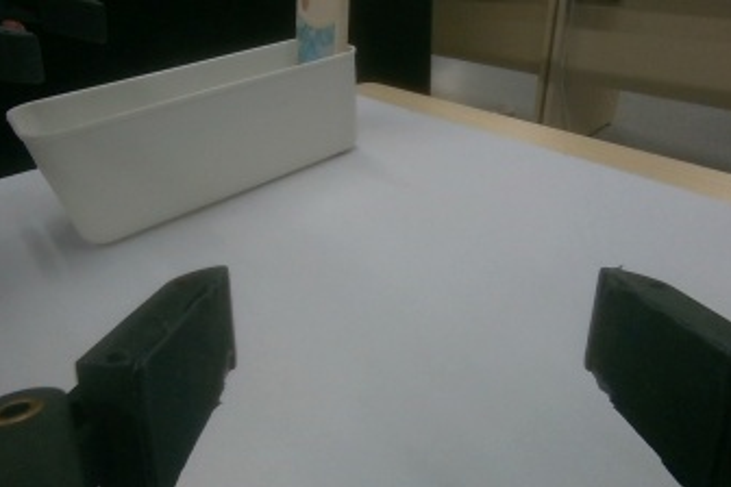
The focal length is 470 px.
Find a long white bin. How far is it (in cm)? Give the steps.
Pixel: (151, 144)
Endpoints: (46, 177), (353, 104)
Span in pixels = √((353 - 46)² + (177 - 104)²) = 316 px
Physical span ≈ 25.5 cm
Distance = focal length · physical span / span in pixels = 470 · 25.5 / 316 = 37.9 cm
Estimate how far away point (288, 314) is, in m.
0.289
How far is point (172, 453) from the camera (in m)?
0.072
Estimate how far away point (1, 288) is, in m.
0.334
